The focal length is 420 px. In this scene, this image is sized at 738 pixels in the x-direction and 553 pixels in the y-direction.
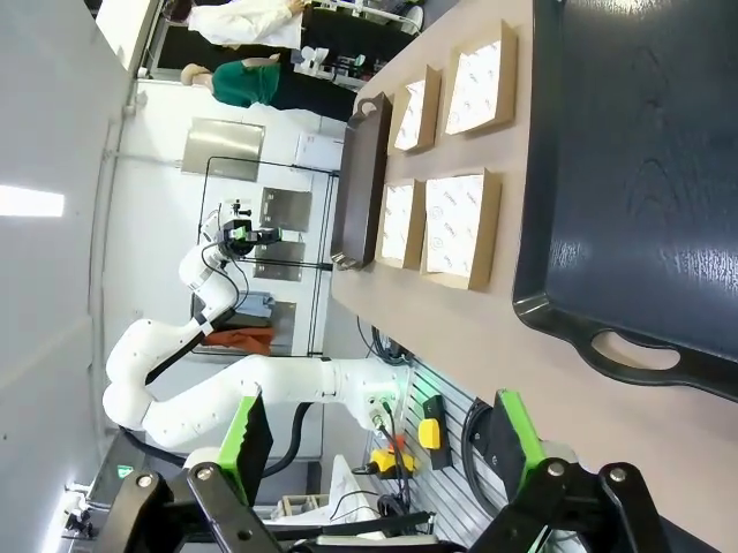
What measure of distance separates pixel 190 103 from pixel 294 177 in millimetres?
1312

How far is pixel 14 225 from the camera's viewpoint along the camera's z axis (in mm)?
1801

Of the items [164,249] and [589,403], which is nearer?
[589,403]

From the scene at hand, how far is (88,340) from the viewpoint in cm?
326.0

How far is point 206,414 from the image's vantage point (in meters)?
0.872

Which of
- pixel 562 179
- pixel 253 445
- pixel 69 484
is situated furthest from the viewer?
pixel 69 484

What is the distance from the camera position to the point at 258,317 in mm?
3941

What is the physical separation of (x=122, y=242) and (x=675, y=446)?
427.1cm

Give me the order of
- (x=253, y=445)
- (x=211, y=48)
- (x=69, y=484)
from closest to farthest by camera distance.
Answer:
(x=253, y=445)
(x=69, y=484)
(x=211, y=48)

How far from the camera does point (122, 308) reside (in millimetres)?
3610

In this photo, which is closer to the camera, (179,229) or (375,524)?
(375,524)

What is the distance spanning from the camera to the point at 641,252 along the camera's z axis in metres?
0.277

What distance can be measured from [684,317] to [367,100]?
2.843 feet

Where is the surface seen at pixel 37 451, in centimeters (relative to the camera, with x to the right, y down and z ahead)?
(-242.9, 119.2, 213.9)

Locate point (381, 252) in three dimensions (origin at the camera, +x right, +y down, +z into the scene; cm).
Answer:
(1.3, -6.3, 80.2)

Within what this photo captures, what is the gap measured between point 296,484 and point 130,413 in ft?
12.614

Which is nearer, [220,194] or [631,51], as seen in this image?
[631,51]

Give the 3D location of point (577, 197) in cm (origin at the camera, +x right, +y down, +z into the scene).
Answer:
(18.5, -8.1, 34.7)

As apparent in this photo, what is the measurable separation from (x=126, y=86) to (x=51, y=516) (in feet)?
12.657

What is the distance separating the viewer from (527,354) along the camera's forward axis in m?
0.402

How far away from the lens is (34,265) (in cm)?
213.0

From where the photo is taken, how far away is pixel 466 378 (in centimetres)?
50.1

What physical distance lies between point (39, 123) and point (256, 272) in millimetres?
2468
